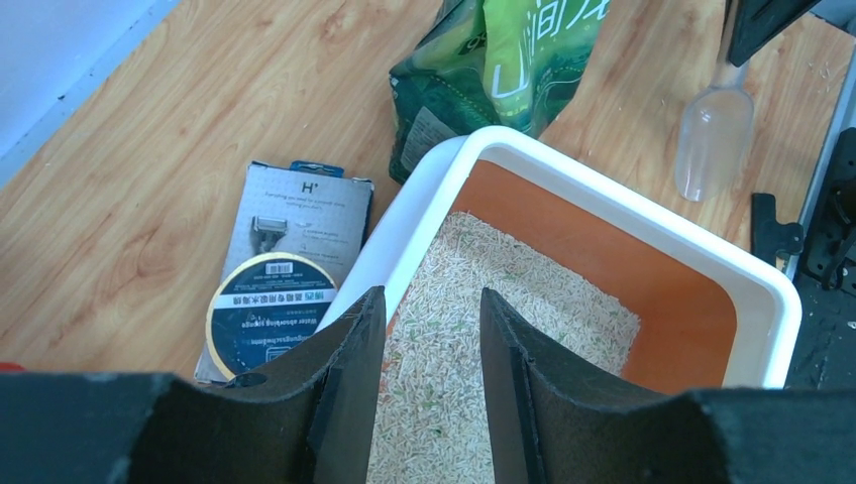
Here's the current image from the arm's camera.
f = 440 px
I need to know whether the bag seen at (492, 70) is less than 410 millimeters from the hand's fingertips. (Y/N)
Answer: Y
